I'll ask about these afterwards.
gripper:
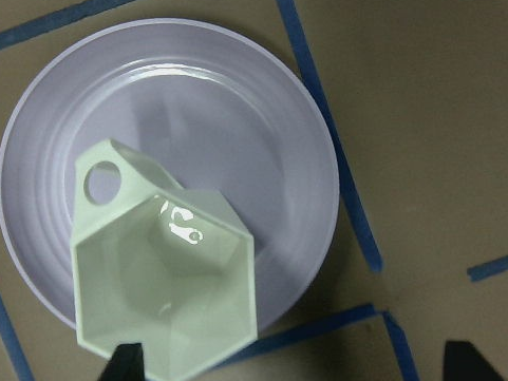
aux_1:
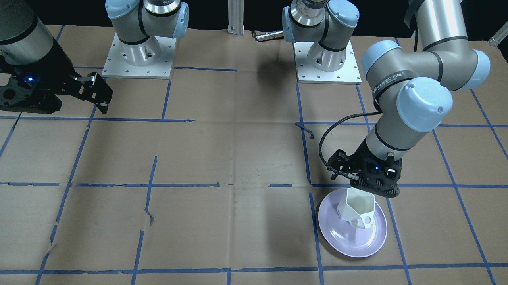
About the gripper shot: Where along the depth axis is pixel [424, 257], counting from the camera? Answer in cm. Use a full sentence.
Looking through the camera, pixel [424, 257] is about 31.5cm away.
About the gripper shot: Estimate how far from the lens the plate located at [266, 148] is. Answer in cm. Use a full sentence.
From where the picture was taken, the plate located at [266, 148] is about 30.0cm away.
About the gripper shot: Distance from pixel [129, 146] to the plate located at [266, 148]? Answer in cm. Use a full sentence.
Taking depth into account, the plate located at [266, 148] and pixel [129, 146] are 8.4cm apart.
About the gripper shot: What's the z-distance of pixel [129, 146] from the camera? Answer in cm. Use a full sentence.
In camera coordinates, pixel [129, 146] has a depth of 29.9cm.
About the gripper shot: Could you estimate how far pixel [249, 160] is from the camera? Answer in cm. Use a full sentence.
Looking through the camera, pixel [249, 160] is about 30.2cm away.
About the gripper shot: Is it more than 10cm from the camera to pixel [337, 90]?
Yes
